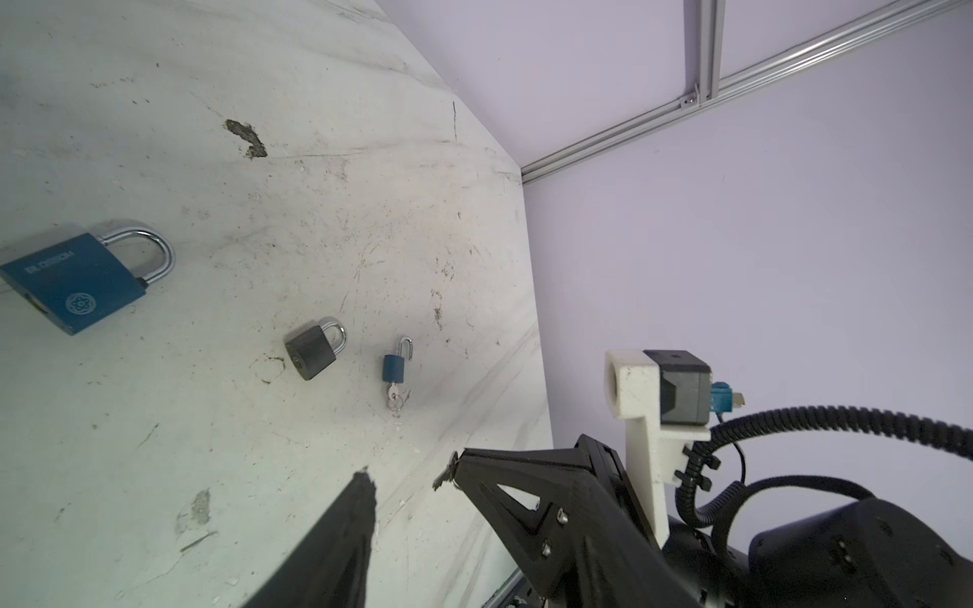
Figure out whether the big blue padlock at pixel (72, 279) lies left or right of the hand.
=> With the gripper as reference, the big blue padlock at pixel (72, 279) sits to the left.
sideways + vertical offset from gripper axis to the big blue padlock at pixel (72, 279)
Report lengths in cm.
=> The alignment correction needed for the big blue padlock at pixel (72, 279) in the gripper's frame is 19.9 centimeters left and 2.0 centimeters up.
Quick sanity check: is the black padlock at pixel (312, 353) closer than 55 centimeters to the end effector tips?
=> yes
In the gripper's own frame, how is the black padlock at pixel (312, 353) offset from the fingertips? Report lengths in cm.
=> In the end effector's own frame, reaching the black padlock at pixel (312, 353) takes a move of 12.8 centimeters left, 6.9 centimeters down and 16.5 centimeters forward.
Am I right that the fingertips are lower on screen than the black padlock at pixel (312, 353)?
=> Yes.
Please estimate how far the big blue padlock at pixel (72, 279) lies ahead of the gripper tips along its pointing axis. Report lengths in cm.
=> For the fingertips to be even with the big blue padlock at pixel (72, 279), the arm must advance 9.6 centimeters.
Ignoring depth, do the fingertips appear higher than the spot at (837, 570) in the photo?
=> Yes.
